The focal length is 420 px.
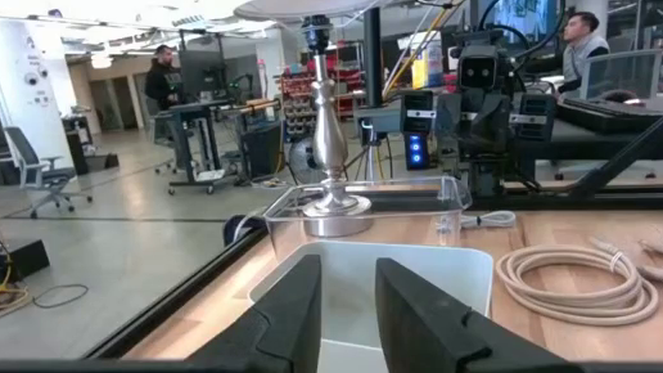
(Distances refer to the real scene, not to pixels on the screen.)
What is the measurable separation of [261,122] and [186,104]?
920 millimetres

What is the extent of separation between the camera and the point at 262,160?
519.1 centimetres

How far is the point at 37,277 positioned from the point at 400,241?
353.3 centimetres

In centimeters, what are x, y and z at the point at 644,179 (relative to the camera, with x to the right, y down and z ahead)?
(55.5, -1.2, 76.2)

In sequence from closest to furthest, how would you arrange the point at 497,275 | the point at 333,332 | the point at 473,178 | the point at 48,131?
1. the point at 333,332
2. the point at 497,275
3. the point at 473,178
4. the point at 48,131

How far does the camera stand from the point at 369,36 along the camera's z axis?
1.26m

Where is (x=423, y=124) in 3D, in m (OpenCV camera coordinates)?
(0.126, -0.085, 0.583)

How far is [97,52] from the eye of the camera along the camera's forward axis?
5.59 metres

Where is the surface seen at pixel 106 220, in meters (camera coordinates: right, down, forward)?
(-2.467, 0.371, 4.410)

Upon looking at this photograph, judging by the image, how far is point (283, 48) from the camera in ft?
17.48

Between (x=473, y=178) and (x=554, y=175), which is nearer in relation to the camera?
(x=473, y=178)

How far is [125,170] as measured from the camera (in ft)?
20.88

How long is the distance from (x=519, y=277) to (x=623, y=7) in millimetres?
4409

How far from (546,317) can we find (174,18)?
5876 millimetres

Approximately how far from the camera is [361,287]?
1.466ft

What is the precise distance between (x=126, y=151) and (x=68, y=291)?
4019mm

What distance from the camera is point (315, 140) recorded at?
70.8cm

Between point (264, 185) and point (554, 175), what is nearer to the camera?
point (554, 175)

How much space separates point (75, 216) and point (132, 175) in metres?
1.66

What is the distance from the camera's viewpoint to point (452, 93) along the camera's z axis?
544mm

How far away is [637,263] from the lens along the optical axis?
50.6 centimetres

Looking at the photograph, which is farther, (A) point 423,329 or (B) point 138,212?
(B) point 138,212

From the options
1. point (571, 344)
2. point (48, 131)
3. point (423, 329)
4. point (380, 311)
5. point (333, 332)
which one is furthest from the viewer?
point (48, 131)
